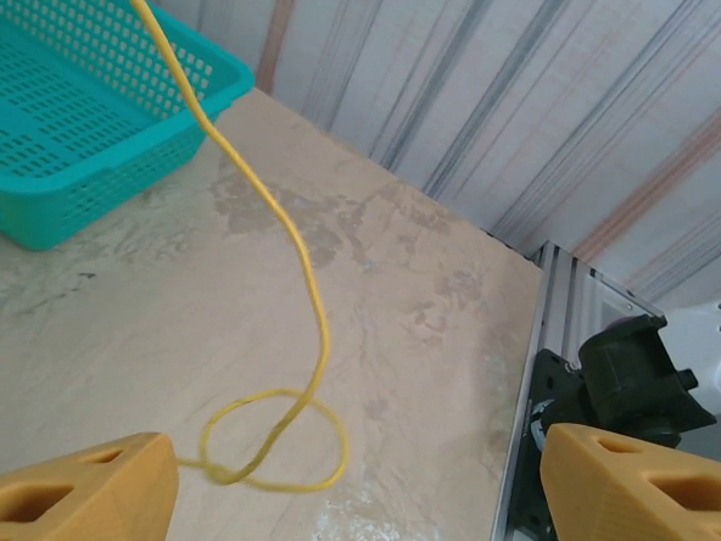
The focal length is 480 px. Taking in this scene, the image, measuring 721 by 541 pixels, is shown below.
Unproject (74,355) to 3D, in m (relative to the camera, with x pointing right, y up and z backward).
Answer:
(-0.200, -0.059, -0.325)

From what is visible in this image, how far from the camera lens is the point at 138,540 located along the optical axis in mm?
78

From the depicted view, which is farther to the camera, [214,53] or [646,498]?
[214,53]

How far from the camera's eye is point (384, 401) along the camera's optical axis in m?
0.40

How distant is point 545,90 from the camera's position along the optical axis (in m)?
0.57

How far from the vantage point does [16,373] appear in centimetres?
30.2

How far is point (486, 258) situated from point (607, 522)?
1.759 ft

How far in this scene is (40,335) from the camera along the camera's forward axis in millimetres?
323

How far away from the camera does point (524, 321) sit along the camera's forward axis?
0.54 metres

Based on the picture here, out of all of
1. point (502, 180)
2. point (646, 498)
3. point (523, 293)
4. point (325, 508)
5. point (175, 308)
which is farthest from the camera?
point (502, 180)

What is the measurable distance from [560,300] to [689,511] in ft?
1.88

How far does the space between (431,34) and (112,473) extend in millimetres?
612

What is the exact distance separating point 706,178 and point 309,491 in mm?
559

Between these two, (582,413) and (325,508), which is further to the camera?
(582,413)

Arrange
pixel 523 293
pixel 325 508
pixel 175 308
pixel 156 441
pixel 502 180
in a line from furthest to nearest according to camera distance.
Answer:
pixel 502 180, pixel 523 293, pixel 175 308, pixel 325 508, pixel 156 441

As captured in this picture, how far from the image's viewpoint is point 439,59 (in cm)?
59.2

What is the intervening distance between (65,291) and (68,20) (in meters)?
0.31

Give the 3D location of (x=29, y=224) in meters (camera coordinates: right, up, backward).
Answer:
(-0.229, 0.032, -0.320)

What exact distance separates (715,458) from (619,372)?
0.29 meters

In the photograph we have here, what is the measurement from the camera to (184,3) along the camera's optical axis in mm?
678

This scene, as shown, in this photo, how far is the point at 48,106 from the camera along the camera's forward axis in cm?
45.7

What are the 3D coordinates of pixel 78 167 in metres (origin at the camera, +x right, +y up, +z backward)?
(-0.178, 0.065, -0.295)

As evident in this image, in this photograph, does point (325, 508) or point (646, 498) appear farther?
point (325, 508)
